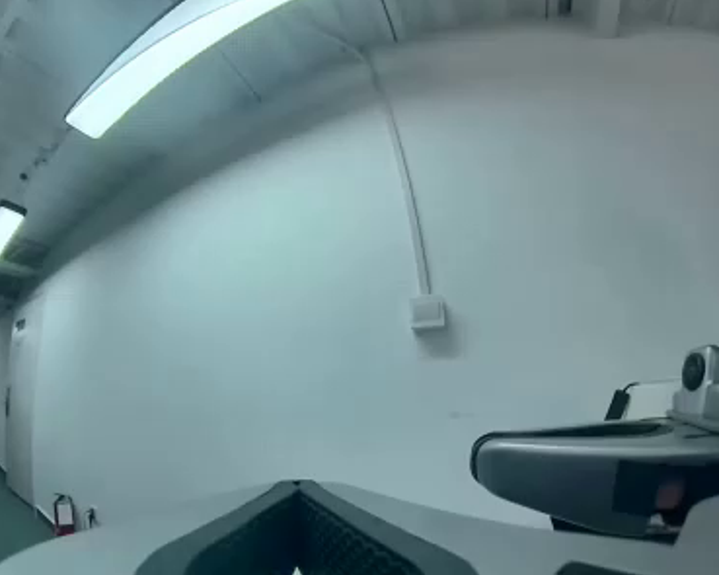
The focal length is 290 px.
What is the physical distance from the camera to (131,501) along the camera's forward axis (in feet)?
2.828

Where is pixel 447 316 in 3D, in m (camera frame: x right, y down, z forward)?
(0.234, 0.074, 0.791)

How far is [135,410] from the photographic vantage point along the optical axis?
1005 mm

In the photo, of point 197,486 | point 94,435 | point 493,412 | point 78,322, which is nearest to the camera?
point 493,412

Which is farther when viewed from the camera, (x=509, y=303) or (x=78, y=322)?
(x=78, y=322)

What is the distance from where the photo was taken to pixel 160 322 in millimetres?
1099

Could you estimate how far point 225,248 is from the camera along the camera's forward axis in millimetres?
1100

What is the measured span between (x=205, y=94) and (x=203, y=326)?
1.176 m

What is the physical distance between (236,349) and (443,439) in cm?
71.4

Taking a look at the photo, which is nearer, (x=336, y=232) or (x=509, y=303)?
(x=509, y=303)

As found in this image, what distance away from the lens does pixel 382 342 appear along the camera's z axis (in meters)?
0.815

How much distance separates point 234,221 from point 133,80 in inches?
26.52

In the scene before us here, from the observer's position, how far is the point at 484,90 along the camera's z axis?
0.986 m

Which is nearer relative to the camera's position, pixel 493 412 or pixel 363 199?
pixel 493 412

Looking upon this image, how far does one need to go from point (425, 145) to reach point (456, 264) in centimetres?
43.5

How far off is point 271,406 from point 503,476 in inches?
33.95

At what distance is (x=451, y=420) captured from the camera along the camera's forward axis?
2.309 feet

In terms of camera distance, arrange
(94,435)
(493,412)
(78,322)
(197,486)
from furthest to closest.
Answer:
(78,322)
(94,435)
(197,486)
(493,412)

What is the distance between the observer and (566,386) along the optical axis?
65.7 centimetres

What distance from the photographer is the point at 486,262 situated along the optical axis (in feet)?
2.653

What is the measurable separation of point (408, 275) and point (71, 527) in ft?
7.327

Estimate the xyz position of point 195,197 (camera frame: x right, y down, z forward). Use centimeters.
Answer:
(-76.2, -45.8, 126.5)

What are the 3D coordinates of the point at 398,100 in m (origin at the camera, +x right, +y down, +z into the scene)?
(0.168, -0.710, 1.073)
